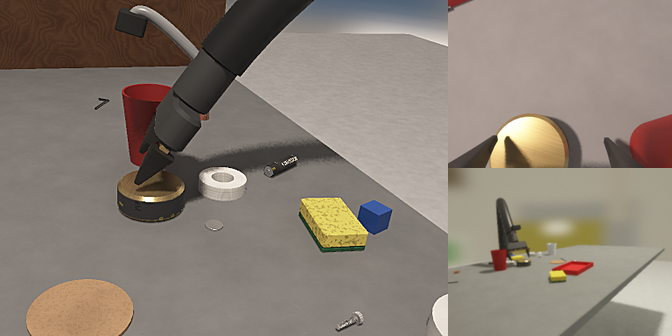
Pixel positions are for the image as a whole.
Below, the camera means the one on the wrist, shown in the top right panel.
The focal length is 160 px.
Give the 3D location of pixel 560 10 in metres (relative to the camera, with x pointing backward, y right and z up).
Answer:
(-0.244, 0.000, 0.110)

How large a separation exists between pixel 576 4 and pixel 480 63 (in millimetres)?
165

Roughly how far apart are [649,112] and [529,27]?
0.20m

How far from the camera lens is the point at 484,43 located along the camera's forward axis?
9.46 inches

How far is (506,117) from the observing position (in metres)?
0.21

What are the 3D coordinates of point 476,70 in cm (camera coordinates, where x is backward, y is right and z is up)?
(-23.1, -11.9, 2.0)

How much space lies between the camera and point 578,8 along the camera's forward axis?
0.24 m

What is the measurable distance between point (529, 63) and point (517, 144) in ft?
0.35

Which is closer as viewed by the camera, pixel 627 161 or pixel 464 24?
pixel 627 161

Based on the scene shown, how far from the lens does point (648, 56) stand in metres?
0.22

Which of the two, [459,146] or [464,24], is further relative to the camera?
[464,24]

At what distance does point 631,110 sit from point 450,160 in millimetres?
234

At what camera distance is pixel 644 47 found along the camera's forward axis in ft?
0.72

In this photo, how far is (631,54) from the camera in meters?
0.22

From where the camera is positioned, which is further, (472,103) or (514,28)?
(514,28)

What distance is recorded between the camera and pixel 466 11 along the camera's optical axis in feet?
0.84

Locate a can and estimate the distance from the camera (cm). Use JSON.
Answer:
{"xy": [530, 144], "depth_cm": 16.8}

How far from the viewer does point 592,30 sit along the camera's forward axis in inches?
9.14
